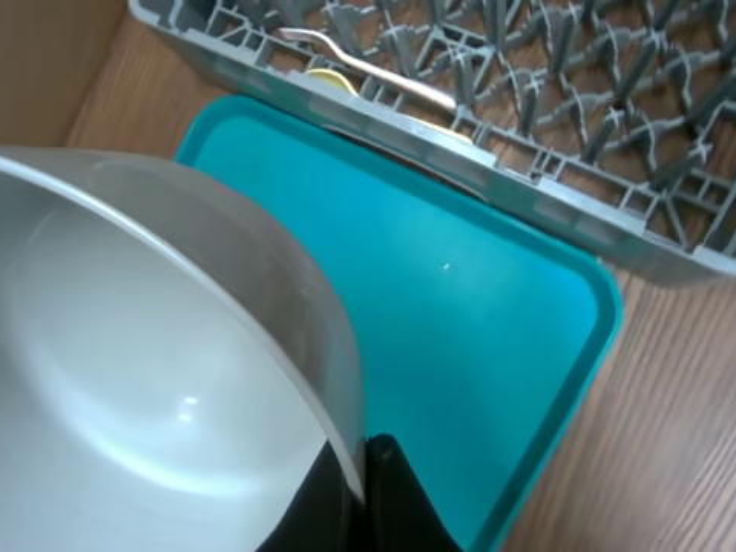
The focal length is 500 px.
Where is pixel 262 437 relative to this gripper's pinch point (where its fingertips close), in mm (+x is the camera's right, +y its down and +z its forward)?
(-25, 7, 32)

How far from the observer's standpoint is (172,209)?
3.15 inches

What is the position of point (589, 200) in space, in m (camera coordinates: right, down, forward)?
(0.133, -0.046, 0.301)

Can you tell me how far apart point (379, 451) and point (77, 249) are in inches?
3.34

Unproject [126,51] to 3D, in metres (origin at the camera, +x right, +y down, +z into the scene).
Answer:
(-0.253, -0.235, 0.516)

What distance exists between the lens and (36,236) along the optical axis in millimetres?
112

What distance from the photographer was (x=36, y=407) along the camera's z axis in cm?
12.7

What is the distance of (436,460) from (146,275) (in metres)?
0.35

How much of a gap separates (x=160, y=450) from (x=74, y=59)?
50.9 centimetres

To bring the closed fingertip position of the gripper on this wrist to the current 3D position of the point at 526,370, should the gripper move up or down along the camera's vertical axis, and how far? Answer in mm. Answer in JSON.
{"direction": "down", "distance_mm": 41}

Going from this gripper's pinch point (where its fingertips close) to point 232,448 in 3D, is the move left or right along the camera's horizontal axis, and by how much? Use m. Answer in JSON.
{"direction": "left", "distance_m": 0.033}

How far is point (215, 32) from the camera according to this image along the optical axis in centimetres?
46.7

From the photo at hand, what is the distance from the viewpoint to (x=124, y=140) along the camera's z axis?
1.671ft

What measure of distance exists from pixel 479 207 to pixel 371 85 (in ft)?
0.45

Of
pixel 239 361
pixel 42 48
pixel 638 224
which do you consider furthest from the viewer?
pixel 42 48

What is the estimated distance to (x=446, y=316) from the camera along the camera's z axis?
1.356ft

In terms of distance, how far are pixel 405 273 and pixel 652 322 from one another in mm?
193

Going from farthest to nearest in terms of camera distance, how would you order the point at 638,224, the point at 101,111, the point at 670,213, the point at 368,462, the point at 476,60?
1. the point at 101,111
2. the point at 476,60
3. the point at 670,213
4. the point at 638,224
5. the point at 368,462

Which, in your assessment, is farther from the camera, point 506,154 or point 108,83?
point 108,83

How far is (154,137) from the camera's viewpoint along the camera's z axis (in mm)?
501

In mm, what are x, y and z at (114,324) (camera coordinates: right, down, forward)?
(-65, 12, 125)

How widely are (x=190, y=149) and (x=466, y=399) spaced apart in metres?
0.34

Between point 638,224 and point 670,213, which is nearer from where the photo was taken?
point 638,224

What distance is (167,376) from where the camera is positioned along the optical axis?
129 millimetres

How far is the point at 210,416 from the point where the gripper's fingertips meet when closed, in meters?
0.05

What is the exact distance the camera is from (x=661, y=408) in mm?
373

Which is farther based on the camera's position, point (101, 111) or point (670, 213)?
point (101, 111)
